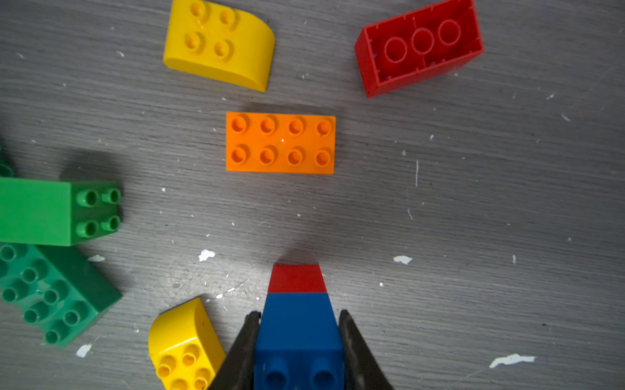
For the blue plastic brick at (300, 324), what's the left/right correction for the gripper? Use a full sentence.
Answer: The arm's lateral step to align the jaws with the blue plastic brick at (300, 324) is 1 mm to the left.
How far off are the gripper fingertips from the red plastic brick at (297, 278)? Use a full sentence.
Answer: The distance separating the red plastic brick at (297, 278) from the fingertips is 30 mm.
